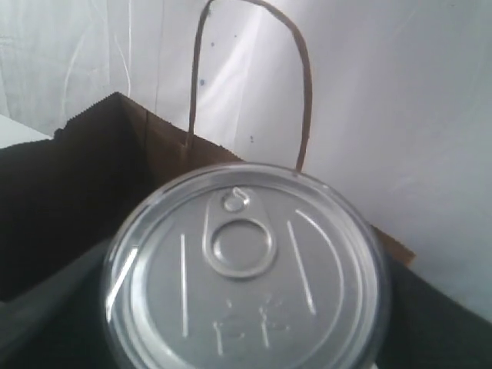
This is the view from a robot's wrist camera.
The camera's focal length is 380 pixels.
<question>what's the side-to-side gap from the fingers to the handle @ (301, 92)
Answer in mm.</question>
<answer>Probably 83 millimeters to the right.</answer>
<question>How far does the arm still need to advance before the fingertips are even with the handle @ (301, 92), in mm?</question>
<answer>Approx. 421 millimeters.</answer>
